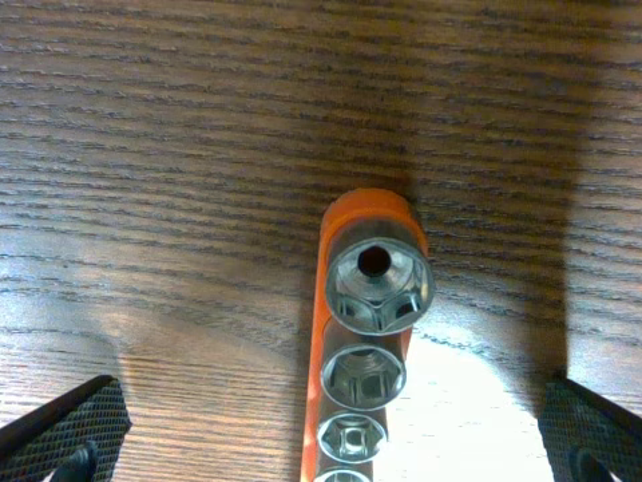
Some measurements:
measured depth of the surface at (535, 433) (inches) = 3.9
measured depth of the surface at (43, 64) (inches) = 2.9
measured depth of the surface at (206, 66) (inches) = 2.9
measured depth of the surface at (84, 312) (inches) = 3.7
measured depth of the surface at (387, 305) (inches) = 2.6
